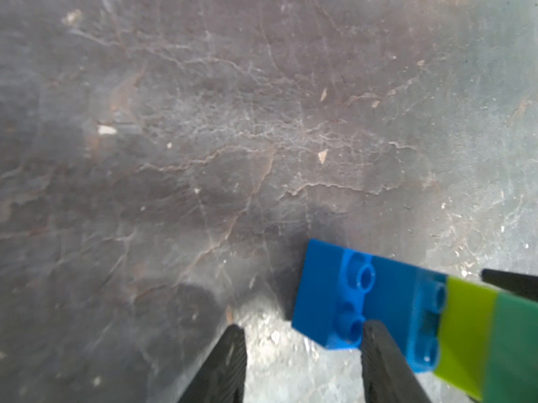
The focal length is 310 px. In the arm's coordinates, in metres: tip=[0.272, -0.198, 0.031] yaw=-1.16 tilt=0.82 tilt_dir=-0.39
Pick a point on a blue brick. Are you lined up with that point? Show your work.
Blue brick: at (336, 283)
Going straight down, the gripper lands at: (263, 320)
Error right in the picture ~ 0.018 m
Error up in the picture ~ 0.014 m
Picture right, in the arm's axes = (cos(yaw), sin(yaw)) = (cos(-1.16), sin(-1.16)) = (0.399, -0.917)
Picture up, in the arm's axes = (-sin(yaw), cos(yaw)) = (0.917, 0.399)
Move = error right * picture right + error up * picture up = 0.018 * (0.399, -0.917) + 0.014 * (0.917, 0.399) = (0.020, -0.011) m
Goal = tip + move = (0.272, -0.198) + (0.020, -0.011) = (0.292, -0.209) m
Length of the move = sqrt(0.020**2 + (-0.011)**2) = 0.023 m
Lined up (within 0.02 m)? 0.023 >= 0.02, so no
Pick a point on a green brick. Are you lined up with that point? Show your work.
Green brick: at (537, 333)
Going straight down, the gripper lands at: (263, 320)
Error right in the picture ~ 0.034 m
Error up in the picture ~ 0.011 m (measured in the arm's xy plane; from this camera angle, the point appears below the landing spot)
Picture right, in the arm's axes = (cos(yaw), sin(yaw)) = (cos(-1.16), sin(-1.16)) = (0.399, -0.917)
Picture up, in the arm's axes = (-sin(yaw), cos(yaw)) = (0.917, 0.399)
Move = error right * picture right + error up * picture up = 0.034 * (0.399, -0.917) + 0.011 * (0.917, 0.399) = (0.024, -0.027) m
Goal = tip + move = (0.272, -0.198) + (0.024, -0.027) = (0.296, -0.225) m
Length of the move = sqrt(0.024**2 + (-0.027)**2) = 0.036 m
Lined up (within 0.02 m)? 0.036 >= 0.02, so no
